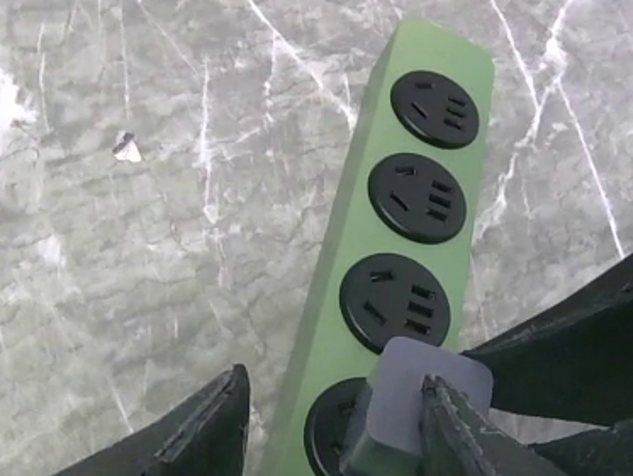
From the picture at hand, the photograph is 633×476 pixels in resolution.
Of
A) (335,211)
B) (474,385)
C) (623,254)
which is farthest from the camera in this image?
(623,254)

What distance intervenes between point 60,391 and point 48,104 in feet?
0.346

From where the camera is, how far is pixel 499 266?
0.266 meters

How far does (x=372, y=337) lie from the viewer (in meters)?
0.195

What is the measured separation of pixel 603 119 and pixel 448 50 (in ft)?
0.367

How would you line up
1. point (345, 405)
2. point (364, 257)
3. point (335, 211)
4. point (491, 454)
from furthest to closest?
point (335, 211), point (364, 257), point (345, 405), point (491, 454)

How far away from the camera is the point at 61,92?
24.7 cm

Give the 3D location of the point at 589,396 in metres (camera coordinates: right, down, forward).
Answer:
(0.063, 0.036, 0.146)

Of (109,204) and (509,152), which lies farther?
(509,152)

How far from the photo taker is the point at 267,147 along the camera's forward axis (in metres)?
0.262

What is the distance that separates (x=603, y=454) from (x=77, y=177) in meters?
0.187

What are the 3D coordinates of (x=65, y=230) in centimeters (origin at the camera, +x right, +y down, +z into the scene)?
(-8.0, -0.2, 21.9)

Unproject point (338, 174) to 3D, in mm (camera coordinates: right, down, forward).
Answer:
(9, -24, 265)

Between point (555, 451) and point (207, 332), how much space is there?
0.124 metres

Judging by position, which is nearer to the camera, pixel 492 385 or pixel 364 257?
pixel 492 385

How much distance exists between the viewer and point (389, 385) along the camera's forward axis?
0.152 meters

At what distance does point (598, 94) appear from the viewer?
34.9cm

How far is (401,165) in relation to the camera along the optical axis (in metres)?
0.235

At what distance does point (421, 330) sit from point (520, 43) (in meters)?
0.207

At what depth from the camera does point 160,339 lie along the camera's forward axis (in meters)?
0.209

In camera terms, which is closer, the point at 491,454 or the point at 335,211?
the point at 491,454

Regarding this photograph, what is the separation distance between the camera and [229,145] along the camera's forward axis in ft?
0.843

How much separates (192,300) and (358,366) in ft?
0.203
